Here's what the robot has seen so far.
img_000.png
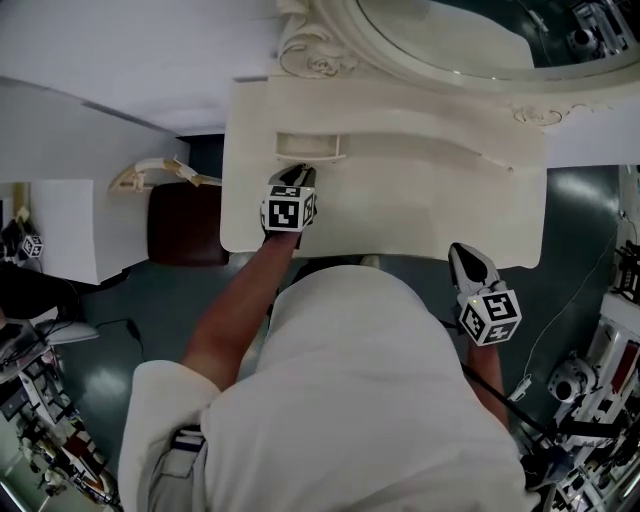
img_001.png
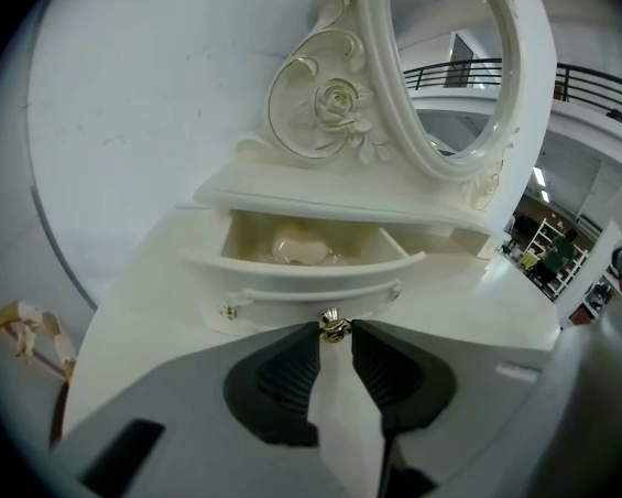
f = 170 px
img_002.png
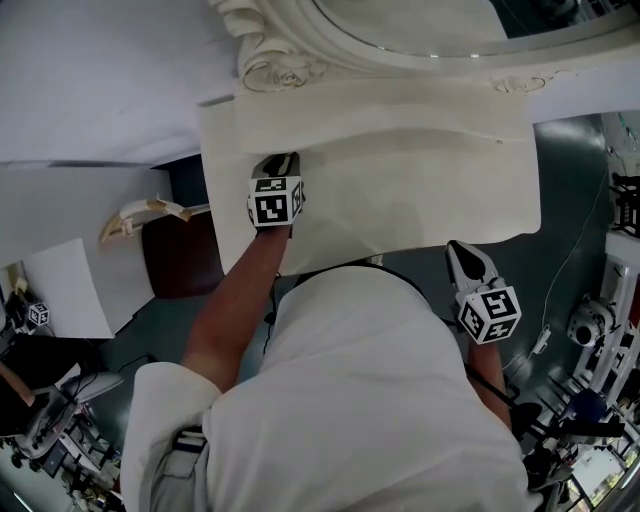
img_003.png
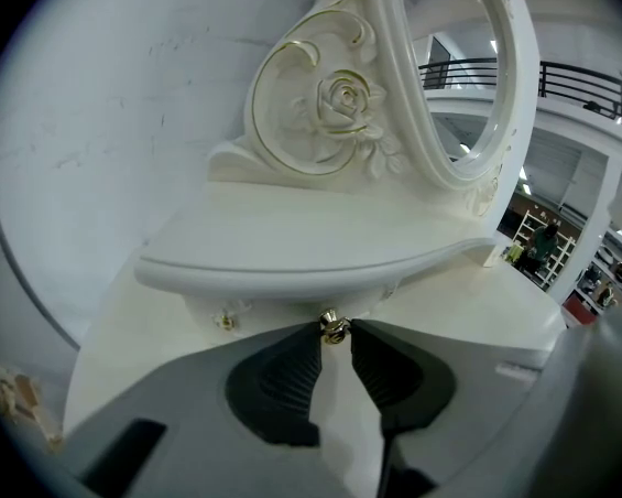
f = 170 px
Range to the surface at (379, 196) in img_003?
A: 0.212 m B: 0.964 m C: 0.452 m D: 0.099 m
A

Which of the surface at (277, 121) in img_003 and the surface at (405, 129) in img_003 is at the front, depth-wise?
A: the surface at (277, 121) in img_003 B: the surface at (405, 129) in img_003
A

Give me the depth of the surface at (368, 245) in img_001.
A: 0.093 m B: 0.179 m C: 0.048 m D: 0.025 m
B

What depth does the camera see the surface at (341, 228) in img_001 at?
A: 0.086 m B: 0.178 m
B

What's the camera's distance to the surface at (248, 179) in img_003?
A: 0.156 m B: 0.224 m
A

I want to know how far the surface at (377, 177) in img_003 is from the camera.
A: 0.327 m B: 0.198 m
B

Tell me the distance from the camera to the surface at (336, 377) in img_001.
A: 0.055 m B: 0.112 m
B

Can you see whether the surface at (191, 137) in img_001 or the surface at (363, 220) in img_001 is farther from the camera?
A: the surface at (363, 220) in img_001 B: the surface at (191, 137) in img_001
B

